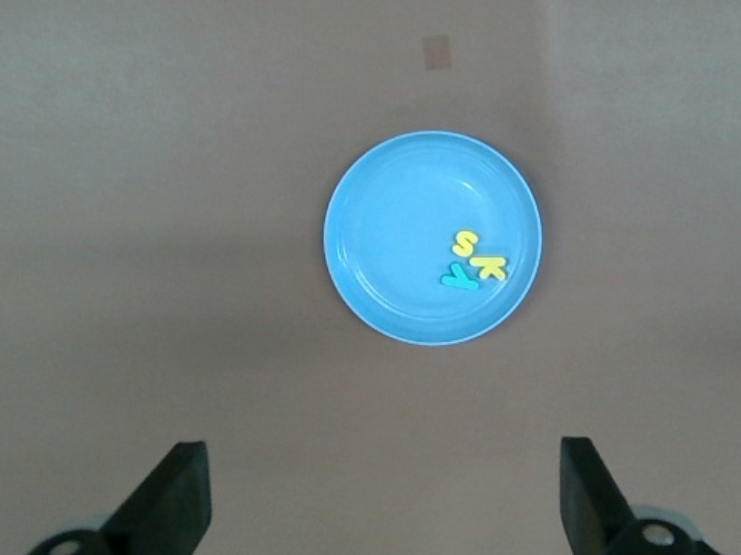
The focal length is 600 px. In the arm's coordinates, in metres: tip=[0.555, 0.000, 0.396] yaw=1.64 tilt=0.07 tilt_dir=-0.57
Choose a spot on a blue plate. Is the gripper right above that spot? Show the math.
Blue plate: pixel (433, 236)
Going straight down, the gripper lands at: (433, 229)
Offset right in the image ~ 0.001 m
Offset up in the image ~ -0.006 m
Image right, in the arm's axes = (cos(yaw), sin(yaw)) = (cos(1.64), sin(1.64)) = (-0.069, 0.998)
Image up, in the arm's axes = (-sin(yaw), cos(yaw)) = (-0.998, -0.069)
Move = offset right * image right + offset up * image up = 0.001 * (-0.069, 0.998) + (-0.006) * (-0.998, -0.069) = (0.006, 0.001) m
Goal = tip + move = (0.555, 0.000) + (0.006, 0.001) = (0.561, 0.001) m
Distance to move = sqrt(0.006**2 + 0.001**2) = 0.006 m
Lined up (within 0.02 m)? 0.006 < 0.02, so yes
